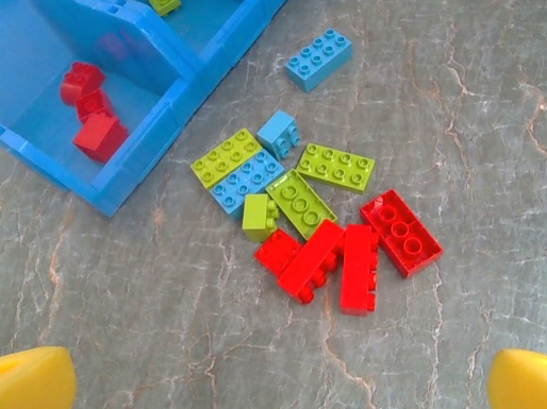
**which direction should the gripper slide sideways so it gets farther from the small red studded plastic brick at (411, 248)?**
left

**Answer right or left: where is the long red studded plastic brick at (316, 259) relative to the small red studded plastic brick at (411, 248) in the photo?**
left

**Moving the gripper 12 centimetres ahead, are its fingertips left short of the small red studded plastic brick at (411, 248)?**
Yes

